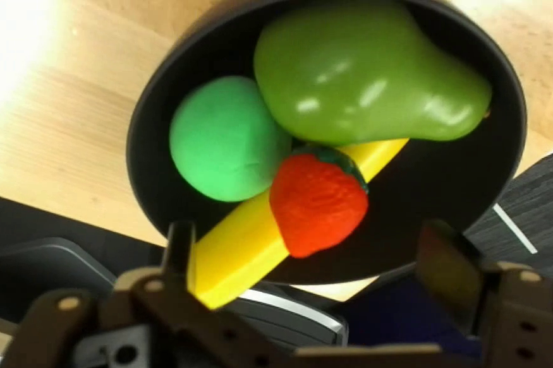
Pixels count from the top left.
Rotate the picture so its left edge becomes the top. Is the green ball now below or above the strawberry at (x=318, y=205)?
Above
From the camera's viewpoint, would 'go right of the green ball' be a good hint for finding the strawberry at (x=318, y=205)?
Yes
If you rotated this photo by 180 degrees, would the green ball be the higher of the two, compared with the strawberry at (x=318, y=205)?
No
